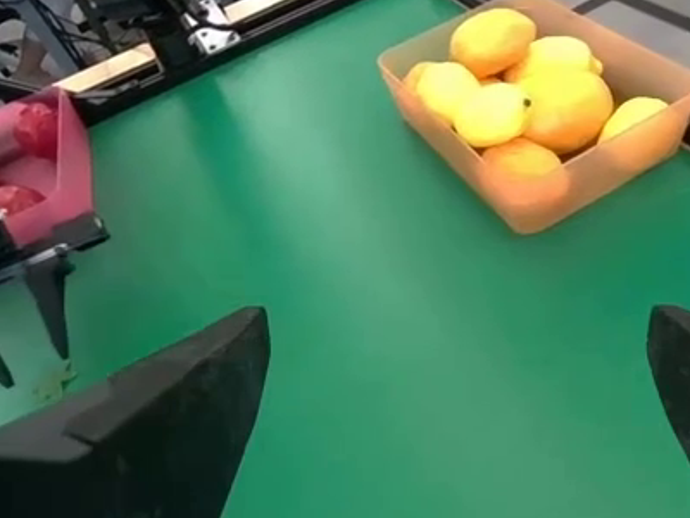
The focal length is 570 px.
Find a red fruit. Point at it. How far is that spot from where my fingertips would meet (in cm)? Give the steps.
Where the fingertips would meet: at (462, 334), depth ≈ 10.9 cm
Red fruit: at (37, 125), depth ≈ 68.3 cm
Ahead = object depth - fingertip depth = 68.3 - 10.9 = 57.4 cm
Right of the fingertips ≈ -46.3 cm
Down from the fingertips ≈ -15.7 cm
Straight-line distance = √(ahead² + right² + down²) = √(57.4² + (-46.3)² + (-15.7)²) = 75.4 cm
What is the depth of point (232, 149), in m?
0.646
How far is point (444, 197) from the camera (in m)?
0.512
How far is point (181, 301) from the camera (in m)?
0.502
